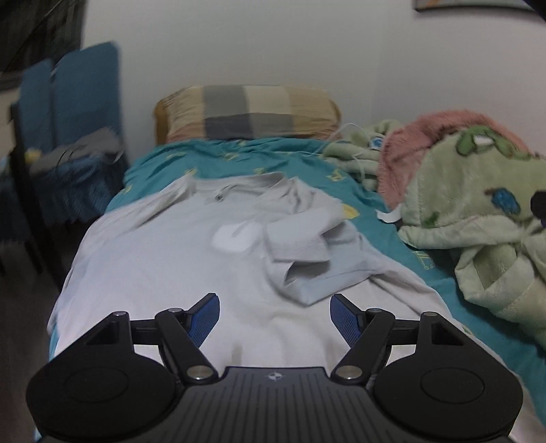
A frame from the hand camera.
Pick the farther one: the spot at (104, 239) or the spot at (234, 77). The spot at (234, 77)
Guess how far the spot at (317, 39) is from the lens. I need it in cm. 100.9 cm
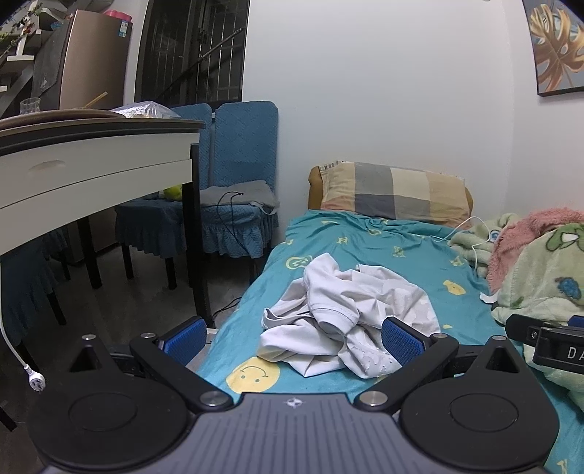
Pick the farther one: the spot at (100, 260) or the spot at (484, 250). The spot at (100, 260)
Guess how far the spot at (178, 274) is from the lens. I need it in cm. 151.8 cm
